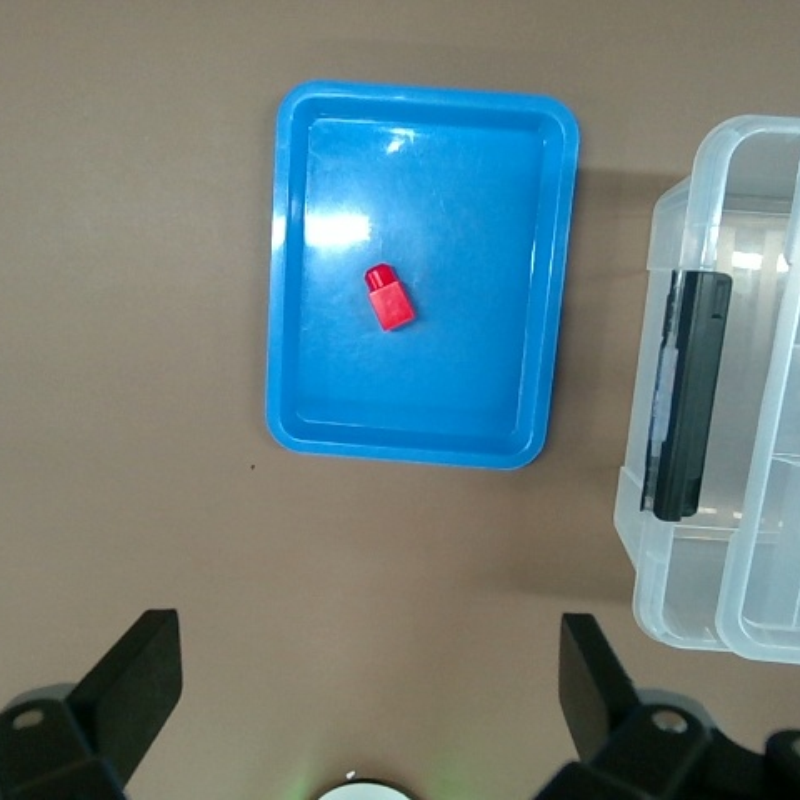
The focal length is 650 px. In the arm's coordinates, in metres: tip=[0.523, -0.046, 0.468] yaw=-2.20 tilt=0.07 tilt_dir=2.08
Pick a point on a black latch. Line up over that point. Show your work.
Black latch: pixel (692, 392)
Going straight down, the gripper lands at: (413, 398)
Offset right in the image ≈ 0.199 m
Offset up in the image ≈ 0.025 m
Image right, in the arm's axes = (cos(yaw), sin(yaw)) = (cos(-2.20), sin(-2.20)) = (-0.589, -0.808)
Image up, in the arm's axes = (-sin(yaw), cos(yaw)) = (0.808, -0.589)
Move = offset right × image right + offset up × image up = 0.199 × (-0.589, -0.808) + 0.025 × (0.808, -0.589) = (-0.097, -0.176) m
Target = tip + move = (0.523, -0.046) + (-0.097, -0.176) = (0.426, -0.222) m
Length of the move = √((-0.097)² + (-0.176)²) = 0.201 m
Lined up to begin with (within 0.02 m)? 0.201 ≥ 0.02, so no
